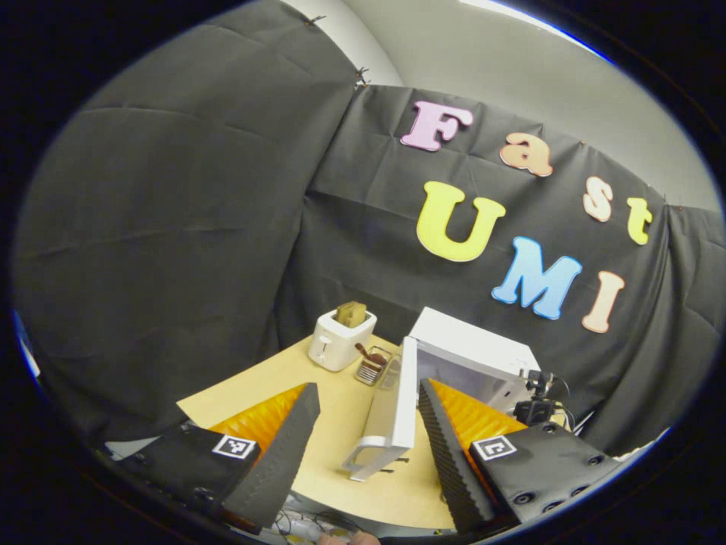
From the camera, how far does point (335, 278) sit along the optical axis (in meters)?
1.088

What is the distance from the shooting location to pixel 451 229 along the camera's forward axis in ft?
3.145

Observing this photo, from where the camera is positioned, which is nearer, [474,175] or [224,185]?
[224,185]

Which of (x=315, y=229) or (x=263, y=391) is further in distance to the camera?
(x=315, y=229)

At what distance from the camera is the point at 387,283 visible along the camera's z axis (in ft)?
3.403

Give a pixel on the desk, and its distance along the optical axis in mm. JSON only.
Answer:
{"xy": [332, 423], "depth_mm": 513}

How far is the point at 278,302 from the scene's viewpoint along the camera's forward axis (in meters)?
1.169

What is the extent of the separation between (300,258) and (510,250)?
957 mm

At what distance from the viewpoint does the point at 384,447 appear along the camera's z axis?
0.269 m

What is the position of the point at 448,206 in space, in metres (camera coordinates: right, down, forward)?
(0.358, -0.322, 0.950)

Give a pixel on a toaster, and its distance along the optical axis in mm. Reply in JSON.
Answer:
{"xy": [339, 339], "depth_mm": 690}

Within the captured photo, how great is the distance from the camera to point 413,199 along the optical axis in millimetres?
979

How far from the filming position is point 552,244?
2.670 feet

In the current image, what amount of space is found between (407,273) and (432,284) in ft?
0.396

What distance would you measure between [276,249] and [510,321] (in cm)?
110.8

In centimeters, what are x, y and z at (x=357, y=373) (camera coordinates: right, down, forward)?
(-2.1, 37.1, 72.3)

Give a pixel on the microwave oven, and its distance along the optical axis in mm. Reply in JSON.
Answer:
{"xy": [472, 356], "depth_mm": 564}

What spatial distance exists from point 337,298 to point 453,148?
0.956m

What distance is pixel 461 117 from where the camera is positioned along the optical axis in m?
0.869

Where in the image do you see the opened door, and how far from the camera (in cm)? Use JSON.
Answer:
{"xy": [392, 412], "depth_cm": 34.8}

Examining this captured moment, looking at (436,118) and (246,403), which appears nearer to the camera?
(246,403)
